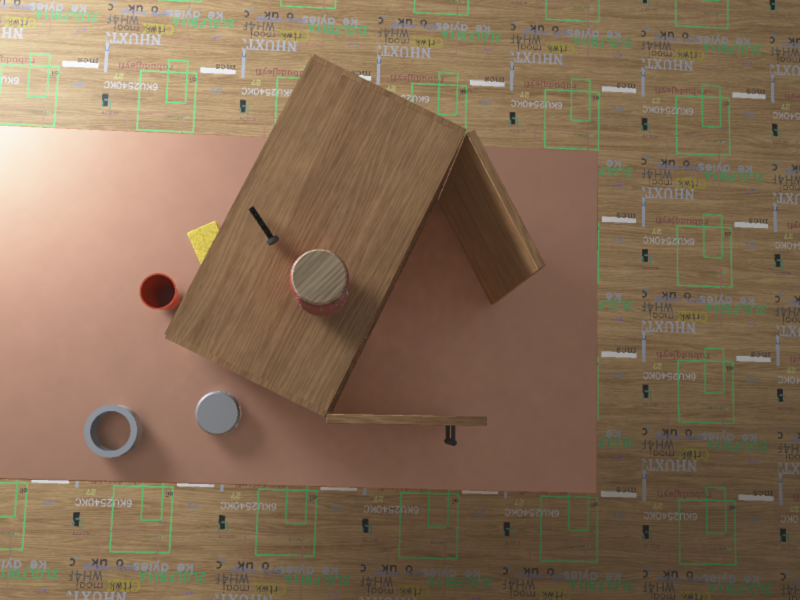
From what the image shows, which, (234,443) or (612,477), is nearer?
(234,443)

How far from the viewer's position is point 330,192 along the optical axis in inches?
56.82

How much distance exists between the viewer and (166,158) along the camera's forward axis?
1.918 meters

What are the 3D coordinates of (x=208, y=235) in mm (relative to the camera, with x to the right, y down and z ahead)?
(-376, -127, 1869)

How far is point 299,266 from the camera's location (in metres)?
1.288

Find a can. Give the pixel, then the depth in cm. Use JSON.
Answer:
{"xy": [218, 413], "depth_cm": 182.8}

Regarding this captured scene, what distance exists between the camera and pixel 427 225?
193.1cm

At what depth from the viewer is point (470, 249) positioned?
6.068 ft

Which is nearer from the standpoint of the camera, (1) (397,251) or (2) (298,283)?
(2) (298,283)

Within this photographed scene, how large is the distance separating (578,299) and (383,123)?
2.182 feet

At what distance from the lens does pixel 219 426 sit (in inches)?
71.86

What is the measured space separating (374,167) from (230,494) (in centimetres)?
130.0

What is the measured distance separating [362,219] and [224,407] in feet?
1.909

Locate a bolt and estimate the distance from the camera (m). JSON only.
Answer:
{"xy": [263, 226], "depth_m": 1.418}

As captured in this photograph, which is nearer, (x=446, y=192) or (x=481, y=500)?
(x=446, y=192)

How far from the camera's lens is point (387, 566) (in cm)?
246.6

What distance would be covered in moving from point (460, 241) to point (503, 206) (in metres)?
0.446

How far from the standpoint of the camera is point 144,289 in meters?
1.801

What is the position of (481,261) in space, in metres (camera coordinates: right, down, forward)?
(0.155, -0.073, 1.805)
